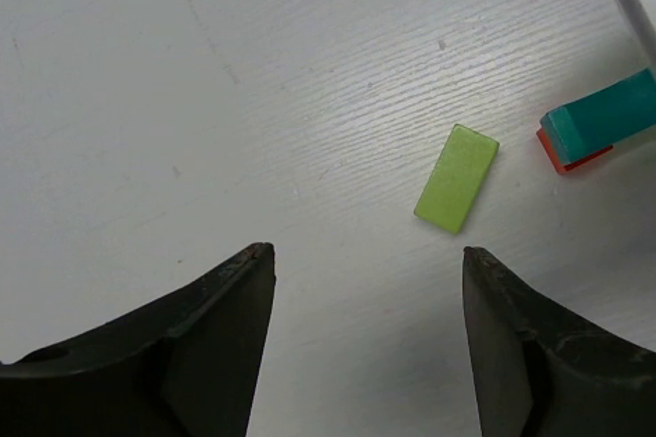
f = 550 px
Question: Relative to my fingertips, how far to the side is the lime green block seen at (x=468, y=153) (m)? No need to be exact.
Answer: Maybe 0.05 m right.

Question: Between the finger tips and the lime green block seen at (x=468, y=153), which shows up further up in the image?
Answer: The lime green block seen at (x=468, y=153) is further up in the image.

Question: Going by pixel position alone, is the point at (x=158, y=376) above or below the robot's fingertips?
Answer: In the image, the point at (x=158, y=376) is below the robot's fingertips.

